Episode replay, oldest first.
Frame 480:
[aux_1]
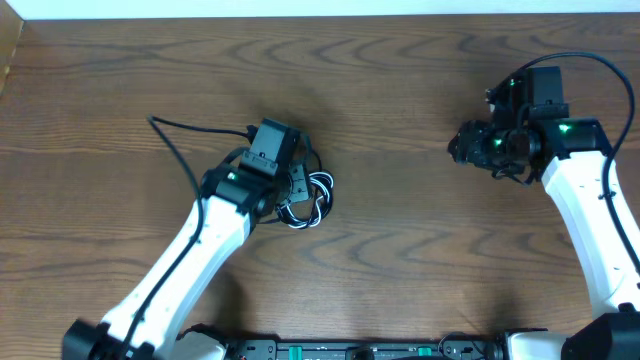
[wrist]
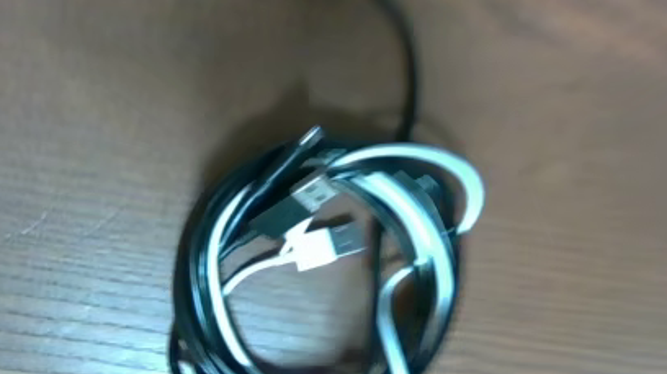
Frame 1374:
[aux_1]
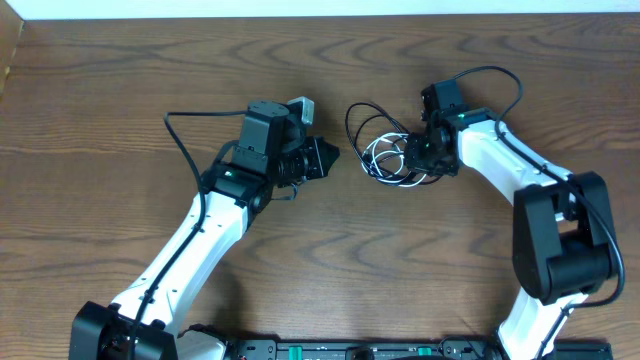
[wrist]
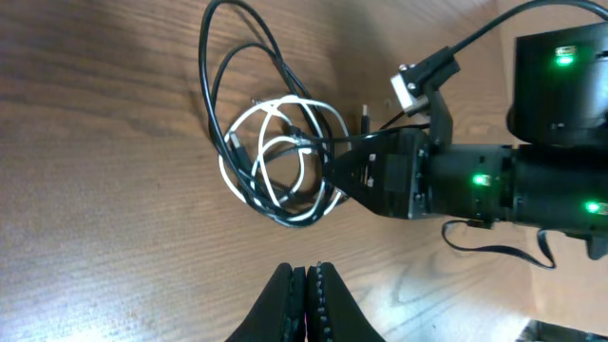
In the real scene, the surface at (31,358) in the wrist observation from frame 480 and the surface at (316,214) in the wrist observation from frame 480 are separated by 12.3cm, point to point.
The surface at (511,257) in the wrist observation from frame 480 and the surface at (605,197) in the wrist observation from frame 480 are 5.3cm apart.
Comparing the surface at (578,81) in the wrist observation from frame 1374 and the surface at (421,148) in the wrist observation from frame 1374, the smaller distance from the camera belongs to the surface at (578,81) in the wrist observation from frame 1374.
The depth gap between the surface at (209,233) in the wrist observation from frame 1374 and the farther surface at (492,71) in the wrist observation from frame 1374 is 46.5cm.
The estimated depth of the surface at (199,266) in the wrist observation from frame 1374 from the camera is 23.7cm.
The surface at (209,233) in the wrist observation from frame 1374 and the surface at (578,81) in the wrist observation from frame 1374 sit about 24.9cm from each other.
